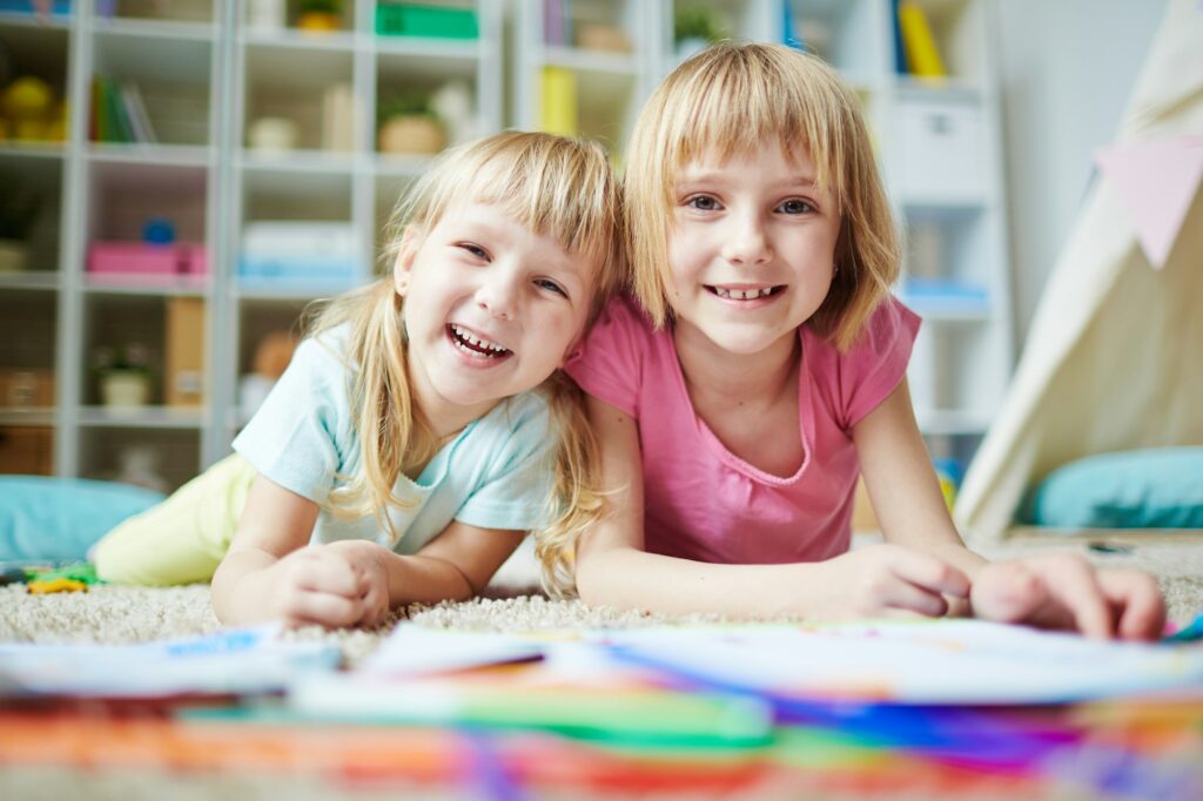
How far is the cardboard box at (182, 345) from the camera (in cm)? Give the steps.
Edge pixels: (186, 297), (183, 406)
True size ≈ 28.9 cm
Size in the image = sqrt((186 - 183)^2 + (406 - 297)^2) = 109 px
Focal length ≈ 900 px
Distance from the camera = focal length * true size / size in the image = 900 * 28.9 / 109 = 238.6 cm
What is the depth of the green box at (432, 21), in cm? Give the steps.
Edge pixels: (374, 18), (478, 23)
True size ≈ 28.9 cm
Size in the image = sqrt((478 - 374)^2 + (23 - 18)^2) = 104 px
Distance from the camera = focal length * true size / size in the image = 900 * 28.9 / 104 = 250.1 cm
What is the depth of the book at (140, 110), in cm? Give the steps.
Edge pixels: (125, 84), (147, 143)
True size ≈ 16.9 cm
Size in the image = sqrt((147 - 125)^2 + (143 - 84)^2) = 63 px
Distance from the camera = focal length * true size / size in the image = 900 * 16.9 / 63 = 241.4 cm
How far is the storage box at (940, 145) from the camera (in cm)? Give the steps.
Edge pixels: (940, 103), (940, 202)
True size ≈ 29.5 cm
Size in the image = 202 - 103 = 99 px
Distance from the camera = focal length * true size / size in the image = 900 * 29.5 / 99 = 268.2 cm
